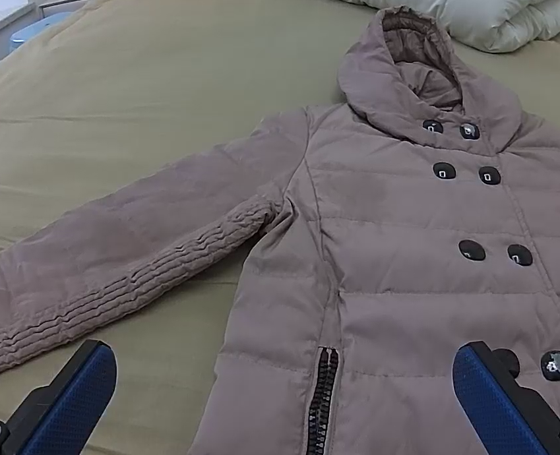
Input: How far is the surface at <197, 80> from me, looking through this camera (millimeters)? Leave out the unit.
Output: 623
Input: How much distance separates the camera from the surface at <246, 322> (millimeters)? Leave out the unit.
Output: 304
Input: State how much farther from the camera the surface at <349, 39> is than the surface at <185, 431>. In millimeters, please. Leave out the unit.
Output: 506
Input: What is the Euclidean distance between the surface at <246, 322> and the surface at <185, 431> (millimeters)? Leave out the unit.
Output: 95
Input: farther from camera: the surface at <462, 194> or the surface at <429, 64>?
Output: surface at <429, 64>
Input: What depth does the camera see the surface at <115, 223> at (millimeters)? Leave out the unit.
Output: 395
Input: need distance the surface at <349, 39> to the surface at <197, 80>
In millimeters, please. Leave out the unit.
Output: 335
